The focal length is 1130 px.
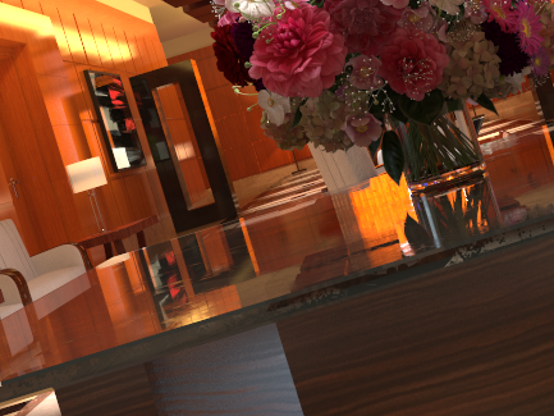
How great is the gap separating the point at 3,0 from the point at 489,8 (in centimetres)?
1174

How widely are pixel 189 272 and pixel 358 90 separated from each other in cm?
40

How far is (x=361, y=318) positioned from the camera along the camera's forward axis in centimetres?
131

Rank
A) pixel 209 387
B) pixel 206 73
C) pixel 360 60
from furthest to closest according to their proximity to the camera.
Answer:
pixel 206 73
pixel 360 60
pixel 209 387

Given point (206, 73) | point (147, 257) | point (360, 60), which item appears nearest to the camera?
point (360, 60)

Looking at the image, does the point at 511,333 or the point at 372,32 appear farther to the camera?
the point at 372,32

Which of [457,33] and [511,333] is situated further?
[457,33]

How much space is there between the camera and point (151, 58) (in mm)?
20992

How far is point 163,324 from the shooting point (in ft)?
4.08

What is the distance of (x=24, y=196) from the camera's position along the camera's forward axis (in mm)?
12808

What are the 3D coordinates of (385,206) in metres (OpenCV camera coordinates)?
(0.18, 0.00, 1.83)

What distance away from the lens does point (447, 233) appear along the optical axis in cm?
125

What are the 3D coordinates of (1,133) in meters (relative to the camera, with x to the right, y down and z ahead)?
(-2.99, -0.83, 12.70)

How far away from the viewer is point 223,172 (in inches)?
690

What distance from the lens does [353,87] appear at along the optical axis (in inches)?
69.0

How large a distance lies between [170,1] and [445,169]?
588 inches

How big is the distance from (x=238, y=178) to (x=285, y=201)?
12184 millimetres

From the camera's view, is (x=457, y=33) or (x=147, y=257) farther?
(x=147, y=257)

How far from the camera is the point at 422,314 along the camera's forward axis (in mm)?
1305

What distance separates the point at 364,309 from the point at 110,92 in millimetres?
15538

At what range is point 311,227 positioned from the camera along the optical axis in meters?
1.88

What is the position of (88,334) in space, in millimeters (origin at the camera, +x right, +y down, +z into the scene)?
(-218, 146, 1368)

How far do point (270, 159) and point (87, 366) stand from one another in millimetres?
27911
